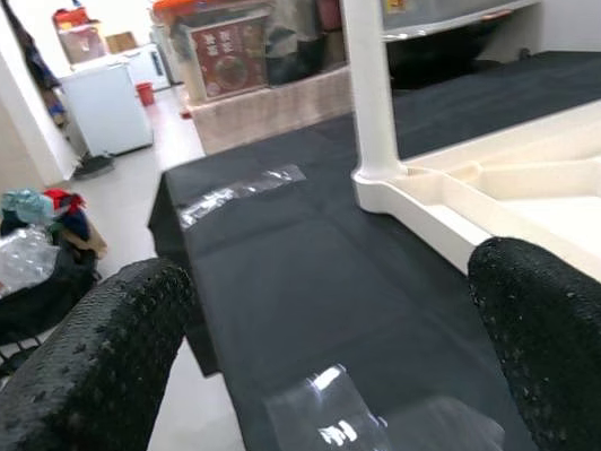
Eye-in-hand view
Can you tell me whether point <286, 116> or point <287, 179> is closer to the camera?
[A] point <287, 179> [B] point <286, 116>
A
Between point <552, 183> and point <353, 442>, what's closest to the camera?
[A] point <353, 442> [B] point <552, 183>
A
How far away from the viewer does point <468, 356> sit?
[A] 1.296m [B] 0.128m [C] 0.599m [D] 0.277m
D
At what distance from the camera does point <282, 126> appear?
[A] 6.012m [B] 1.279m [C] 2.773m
B
